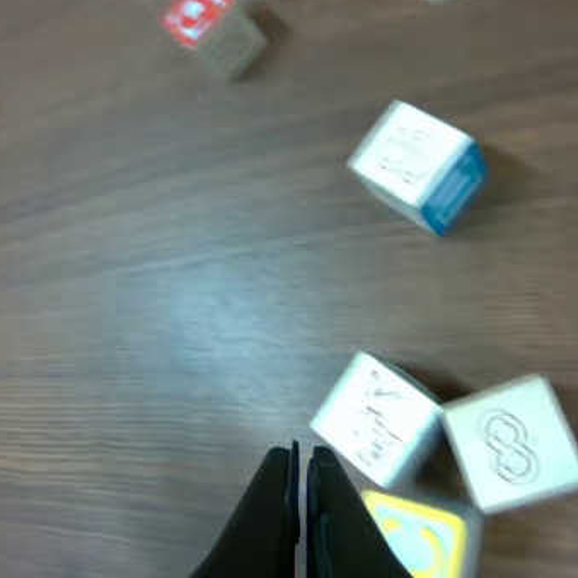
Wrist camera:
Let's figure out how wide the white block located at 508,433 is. My estimate is 3.0cm.
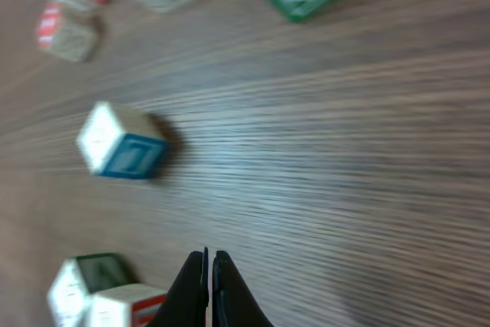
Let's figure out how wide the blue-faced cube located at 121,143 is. My estimate is 4.5cm.
